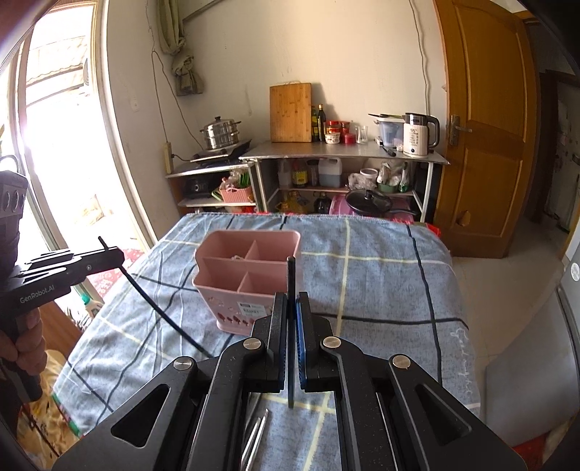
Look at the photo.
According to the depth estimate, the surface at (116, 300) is 16.5 in from the camera.
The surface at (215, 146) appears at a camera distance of 53.5 in.
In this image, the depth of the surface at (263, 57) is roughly 46.9 in.
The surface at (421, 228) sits 19.4 in from the camera.
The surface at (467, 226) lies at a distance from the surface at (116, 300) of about 72.3 in.
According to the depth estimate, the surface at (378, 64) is 40.7 in from the camera.
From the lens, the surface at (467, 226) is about 46.1 in away.
